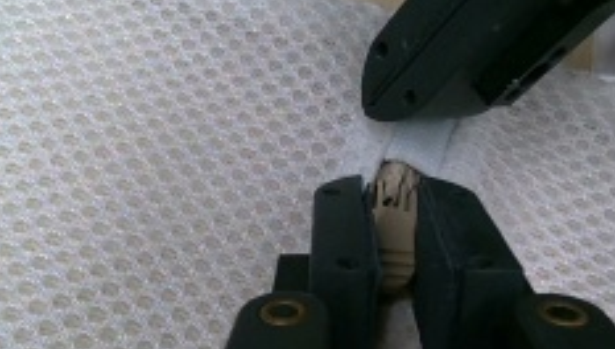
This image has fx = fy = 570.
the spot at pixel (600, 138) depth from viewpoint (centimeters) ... 12.1
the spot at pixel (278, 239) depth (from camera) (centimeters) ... 11.2
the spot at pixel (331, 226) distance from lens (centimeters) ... 7.8
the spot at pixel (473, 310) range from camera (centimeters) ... 6.9
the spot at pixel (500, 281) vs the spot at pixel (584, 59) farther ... spot at pixel (584, 59)
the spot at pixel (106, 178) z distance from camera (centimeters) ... 11.7
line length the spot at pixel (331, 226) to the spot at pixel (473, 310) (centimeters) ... 2.2
